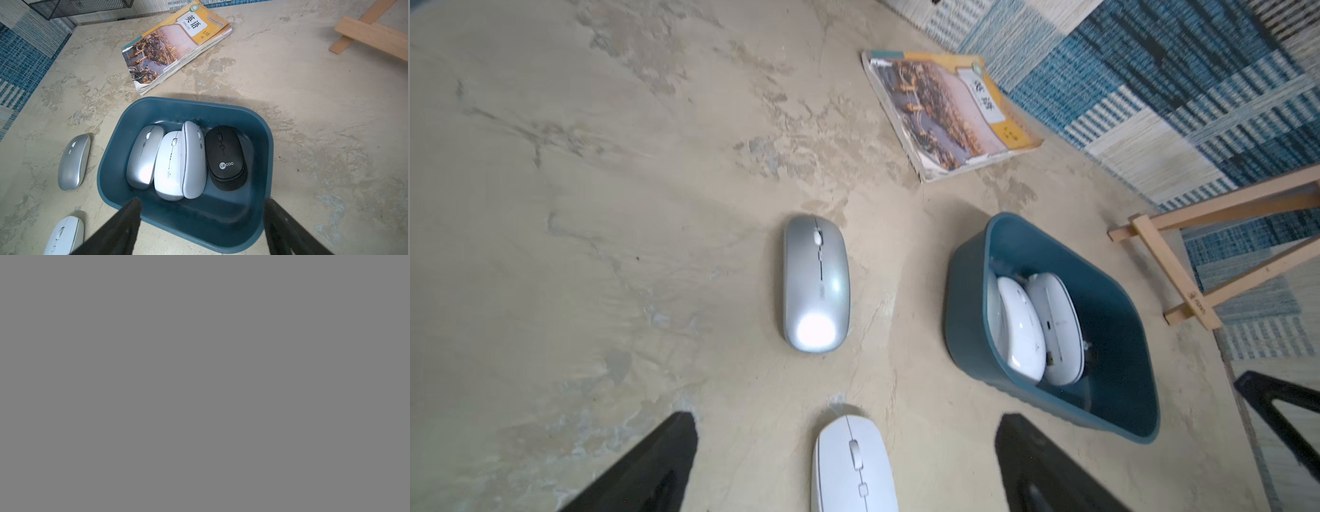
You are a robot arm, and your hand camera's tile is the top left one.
Operator: Which lies at a shorter distance from the camera: the silver mouse at pixel (145, 154) or the black mouse at pixel (225, 156)?
Robot: The black mouse
Operator: would the black mouse at pixel (225, 156) be more than 0.03 metres across
Robot: Yes
Operator: How far does the camera sit from the white mouse at pixel (168, 165) (m)?
Robot: 0.234 metres
